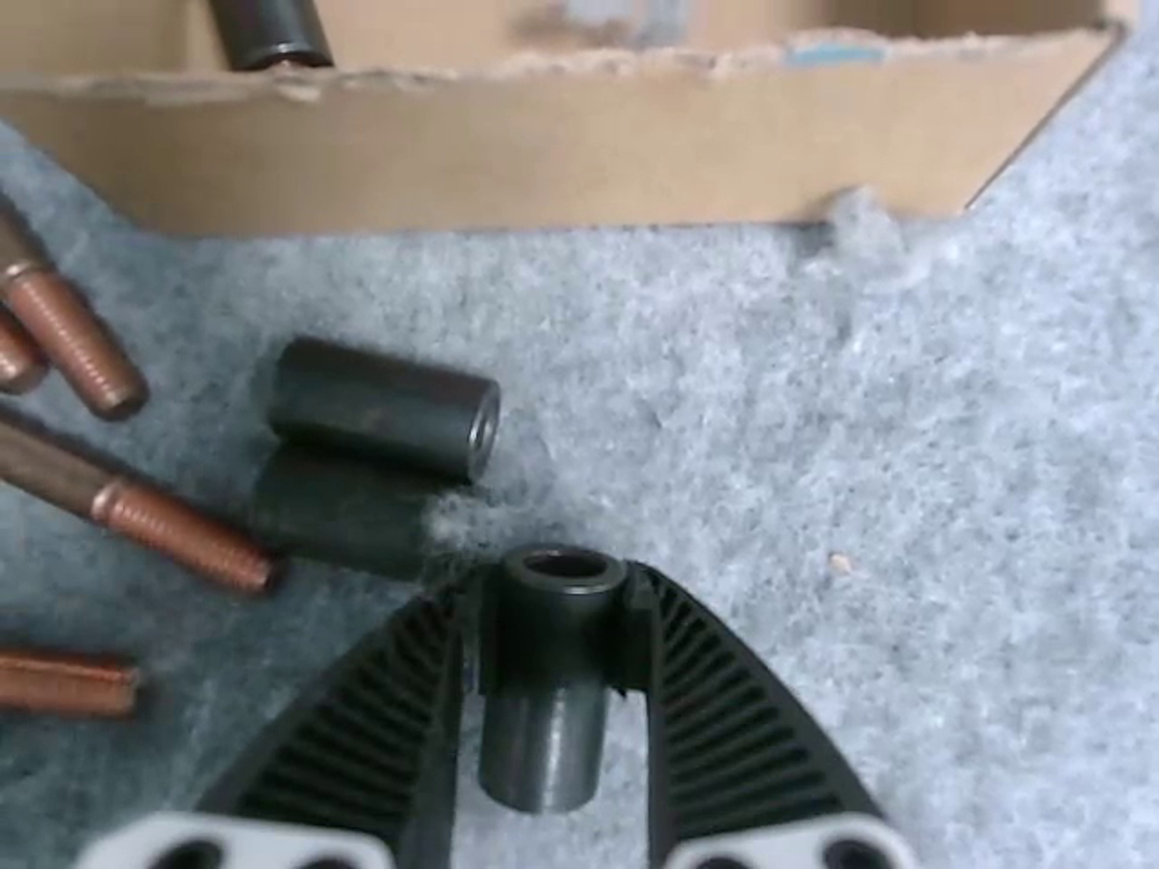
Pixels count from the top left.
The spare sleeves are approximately 1.7cm in width.
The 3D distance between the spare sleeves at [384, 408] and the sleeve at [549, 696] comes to 5.0cm.
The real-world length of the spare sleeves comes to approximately 3.5cm.
